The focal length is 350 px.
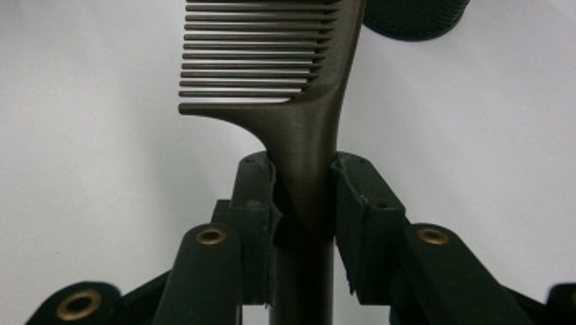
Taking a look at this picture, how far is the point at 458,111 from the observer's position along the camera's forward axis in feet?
0.697

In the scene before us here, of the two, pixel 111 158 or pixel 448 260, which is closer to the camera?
pixel 448 260

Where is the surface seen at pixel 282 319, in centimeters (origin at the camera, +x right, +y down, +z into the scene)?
(-0.2, 4.1, 9.3)

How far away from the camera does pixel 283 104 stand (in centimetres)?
8.6

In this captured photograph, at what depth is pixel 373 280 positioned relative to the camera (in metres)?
0.076

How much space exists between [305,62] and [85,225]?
148 mm

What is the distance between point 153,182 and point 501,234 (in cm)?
18.2

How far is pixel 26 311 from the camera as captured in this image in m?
0.156

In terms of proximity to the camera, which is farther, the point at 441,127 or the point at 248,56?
the point at 441,127

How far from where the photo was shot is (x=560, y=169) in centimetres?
20.2

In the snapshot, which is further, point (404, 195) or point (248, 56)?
point (404, 195)

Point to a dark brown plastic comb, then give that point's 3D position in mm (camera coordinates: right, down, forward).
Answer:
(287,64), at (0, -24, 86)

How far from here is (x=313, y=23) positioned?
0.085m

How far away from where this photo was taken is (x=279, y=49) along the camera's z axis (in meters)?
0.086

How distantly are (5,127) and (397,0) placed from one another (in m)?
0.235

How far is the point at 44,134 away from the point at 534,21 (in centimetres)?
31.6

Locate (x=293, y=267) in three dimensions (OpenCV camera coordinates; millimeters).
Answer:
(1, 27, 91)

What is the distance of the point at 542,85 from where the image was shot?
0.224 m
